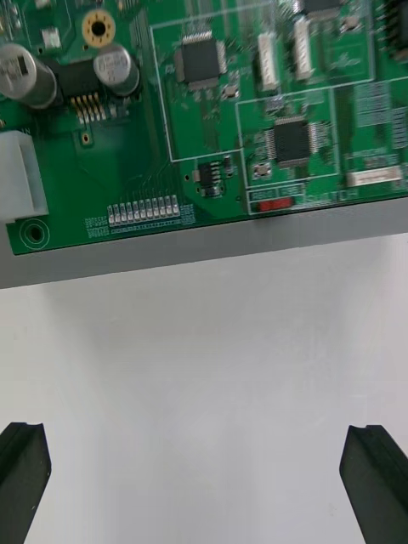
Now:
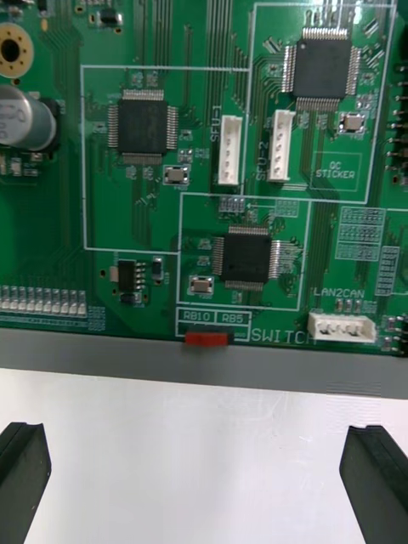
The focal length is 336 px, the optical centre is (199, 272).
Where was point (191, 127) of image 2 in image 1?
[235, 53]
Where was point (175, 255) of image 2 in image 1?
[239, 151]
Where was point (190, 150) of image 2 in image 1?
[237, 70]
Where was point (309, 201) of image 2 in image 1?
[330, 87]
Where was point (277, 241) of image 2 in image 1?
[312, 124]
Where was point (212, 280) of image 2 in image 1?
[269, 164]
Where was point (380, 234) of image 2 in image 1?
[388, 100]
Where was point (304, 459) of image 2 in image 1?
[362, 387]
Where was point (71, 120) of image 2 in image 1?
[149, 67]
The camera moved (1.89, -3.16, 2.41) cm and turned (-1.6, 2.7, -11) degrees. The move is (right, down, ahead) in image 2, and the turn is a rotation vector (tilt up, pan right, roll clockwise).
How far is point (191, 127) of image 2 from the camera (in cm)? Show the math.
In image 1: (235, 53)
Lens distortion: small
With the camera's turn undone = (235, 53) rotated by (1.6, -2.7, 11) degrees = (262, 51)
Disparity in y = 51 − 127 = -76 px
Pixels from centre = 51 − 272 = -221 px
Depth = (focal length × move down − pixels from centre × move ahead) / disparity = (336 × (-3.16) − (-221) × 2.41) / (-76) = (-1061.76 − (-532.61)) / (-76) = -529.15 / (-76) = 7.0 cm
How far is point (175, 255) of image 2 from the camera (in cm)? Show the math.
In image 1: (239, 151)
Lens distortion: small
With the camera's turn undone = (239, 151) rotated by (1.6, -2.7, 11) degrees = (247, 150)
Disparity in y = 150 − 255 = -105 px
Pixels from centre = 150 − 272 = -122 px
Depth = (focal length × move down − pixels from centre × move ahead) / disparity = (336 × (-3.16) − (-122) × 2.41) / (-105) = (-1061.76 − (-294.02)) / (-105) = -767.74 / (-105) = 7.3 cm
